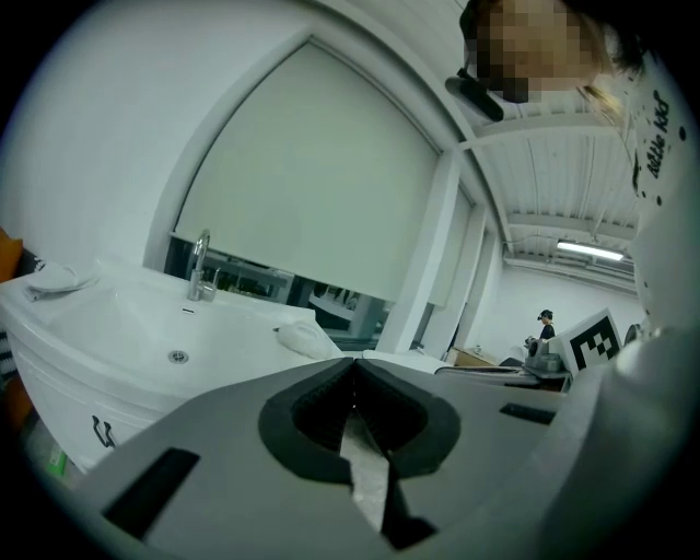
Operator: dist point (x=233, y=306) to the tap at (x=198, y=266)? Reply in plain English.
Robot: From point (x=233, y=306) to the tap at (x=198, y=266) it is 20.2 centimeters.
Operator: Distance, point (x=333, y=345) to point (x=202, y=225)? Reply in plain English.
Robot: Going straight from point (x=333, y=345) to point (x=202, y=225) covers 78.7 centimeters.
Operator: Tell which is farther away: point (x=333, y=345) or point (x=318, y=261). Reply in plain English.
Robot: Between point (x=333, y=345) and point (x=318, y=261), the greater distance from the camera belongs to point (x=318, y=261).
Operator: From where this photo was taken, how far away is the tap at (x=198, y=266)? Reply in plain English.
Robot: The depth of the tap at (x=198, y=266) is 44.1 centimeters.
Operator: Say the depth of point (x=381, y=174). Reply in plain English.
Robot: In camera coordinates, point (x=381, y=174) has a depth of 103.9 centimeters.
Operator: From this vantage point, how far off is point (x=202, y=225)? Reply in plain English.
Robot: From the viewpoint of this photo, point (x=202, y=225) is 58.9 centimeters away.
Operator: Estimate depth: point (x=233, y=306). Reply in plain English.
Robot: From the viewpoint of this photo, point (x=233, y=306) is 56.0 centimeters away.
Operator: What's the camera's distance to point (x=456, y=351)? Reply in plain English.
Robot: The distance between the lens and point (x=456, y=351) is 163.1 centimeters.
